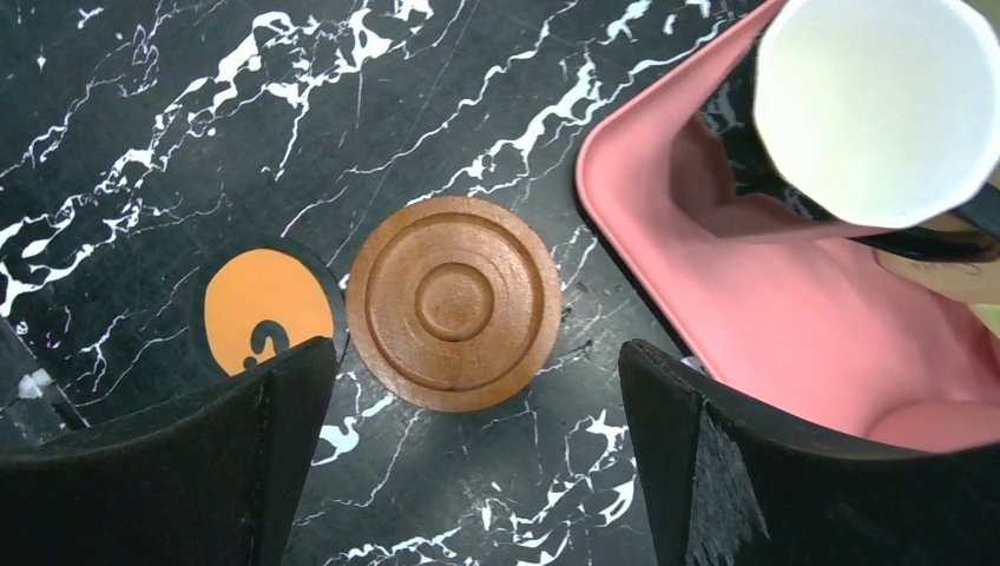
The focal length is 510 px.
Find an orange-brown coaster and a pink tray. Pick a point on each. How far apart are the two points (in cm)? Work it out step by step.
Orange-brown coaster: at (453, 283), depth ≈ 26.4 cm
Pink tray: at (817, 333), depth ≈ 26.8 cm
Difference across the image ≈ 19.4 cm
Depth difference = 26.8 - 26.4 = 0.4 cm
Distance = sqrt(difference across the image^2 + depth difference^2) = sqrt(19.4^2 + 0.4^2) = 19.4 cm
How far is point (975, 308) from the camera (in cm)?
23.5
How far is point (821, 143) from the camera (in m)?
0.161
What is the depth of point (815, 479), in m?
0.059
